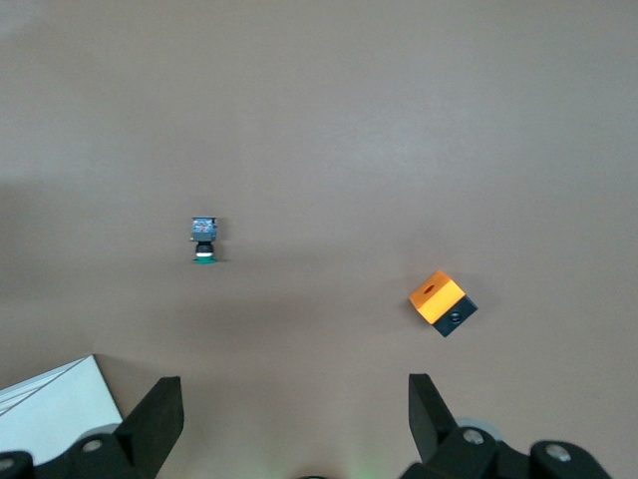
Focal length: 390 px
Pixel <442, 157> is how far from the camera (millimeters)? Approx. 638 mm.
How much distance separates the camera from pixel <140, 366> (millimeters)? Approx. 712 mm.
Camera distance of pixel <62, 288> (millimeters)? Approx. 695 mm.
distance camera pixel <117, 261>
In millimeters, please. Approx. 685 mm.
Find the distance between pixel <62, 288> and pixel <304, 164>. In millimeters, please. Approx. 495 mm.
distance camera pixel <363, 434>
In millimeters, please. Approx. 717 mm.
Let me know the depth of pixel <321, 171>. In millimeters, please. Approx. 649 mm.
